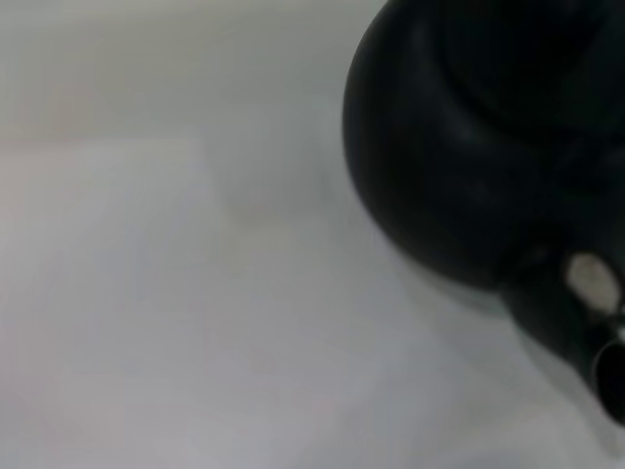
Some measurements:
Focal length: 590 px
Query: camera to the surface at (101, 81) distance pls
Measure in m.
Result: approx. 0.263 m
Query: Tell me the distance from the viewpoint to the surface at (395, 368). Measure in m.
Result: approx. 0.220 m
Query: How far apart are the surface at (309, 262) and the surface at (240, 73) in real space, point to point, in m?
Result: approx. 0.093 m
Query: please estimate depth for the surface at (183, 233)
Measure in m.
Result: approx. 0.241 m
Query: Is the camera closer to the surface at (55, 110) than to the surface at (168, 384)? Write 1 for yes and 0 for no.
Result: 0
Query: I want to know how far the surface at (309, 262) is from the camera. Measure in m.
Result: approx. 0.235 m
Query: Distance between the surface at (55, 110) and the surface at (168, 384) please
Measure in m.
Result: approx. 0.130 m
